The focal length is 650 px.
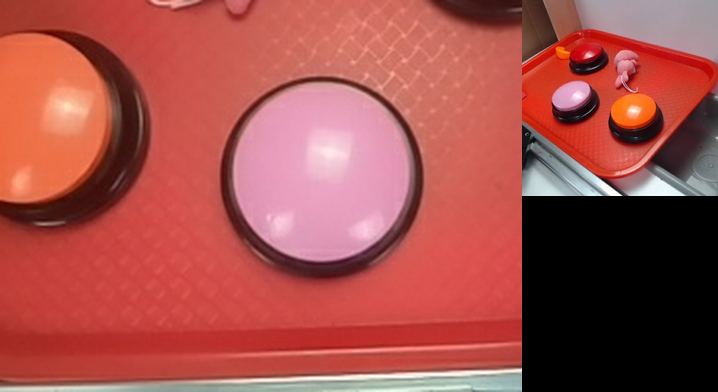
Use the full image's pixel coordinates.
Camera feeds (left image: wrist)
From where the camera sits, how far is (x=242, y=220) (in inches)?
10.66

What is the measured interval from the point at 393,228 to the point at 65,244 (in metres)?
0.149

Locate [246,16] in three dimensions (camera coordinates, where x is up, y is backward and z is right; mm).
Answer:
(83, -306, -7)

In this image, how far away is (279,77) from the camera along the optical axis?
30.1cm

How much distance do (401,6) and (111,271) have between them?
18.0cm

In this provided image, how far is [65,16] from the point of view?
1.039ft

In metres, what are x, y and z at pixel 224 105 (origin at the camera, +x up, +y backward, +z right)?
(0.042, -0.302, -0.017)

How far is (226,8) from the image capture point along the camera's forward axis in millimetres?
306

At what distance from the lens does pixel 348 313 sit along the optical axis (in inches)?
11.24

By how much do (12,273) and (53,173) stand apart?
6.3 centimetres

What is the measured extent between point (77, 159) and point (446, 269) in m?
0.163

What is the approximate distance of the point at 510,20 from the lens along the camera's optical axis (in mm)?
291

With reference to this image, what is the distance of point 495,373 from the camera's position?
0.269 meters

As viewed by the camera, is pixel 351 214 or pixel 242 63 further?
pixel 242 63

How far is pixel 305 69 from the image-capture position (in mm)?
300

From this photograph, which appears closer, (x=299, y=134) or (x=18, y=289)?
(x=299, y=134)
